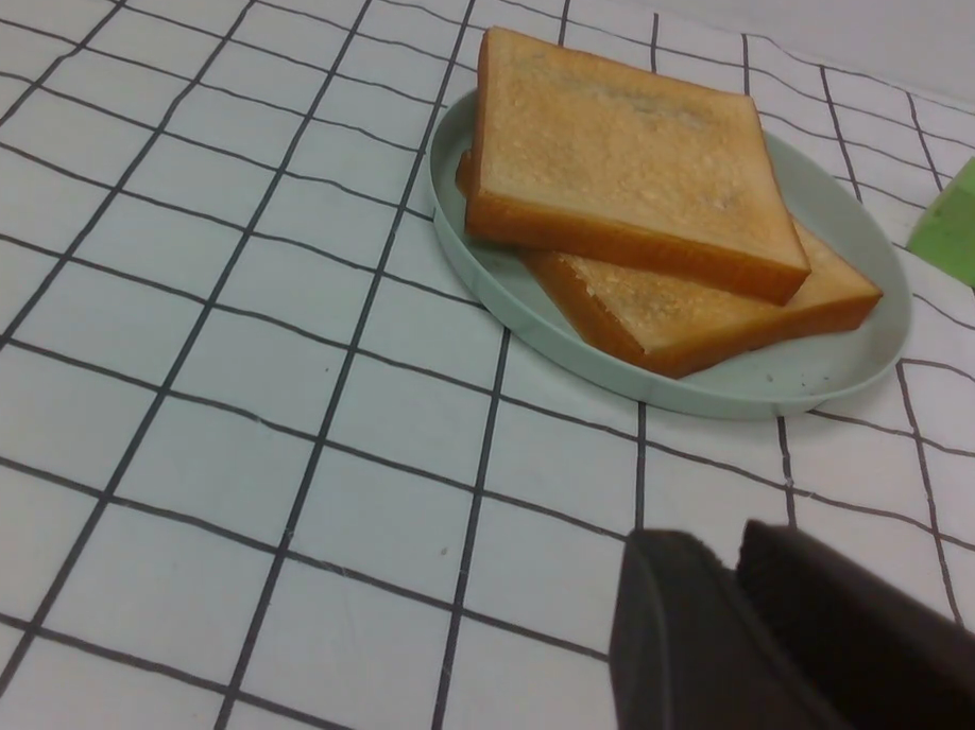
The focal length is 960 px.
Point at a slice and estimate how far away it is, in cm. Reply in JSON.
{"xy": [621, 160], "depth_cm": 33.6}
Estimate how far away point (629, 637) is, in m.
0.110
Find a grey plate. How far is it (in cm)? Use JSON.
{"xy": [801, 372], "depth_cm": 32.9}
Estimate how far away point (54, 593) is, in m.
0.219
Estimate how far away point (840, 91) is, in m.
0.498
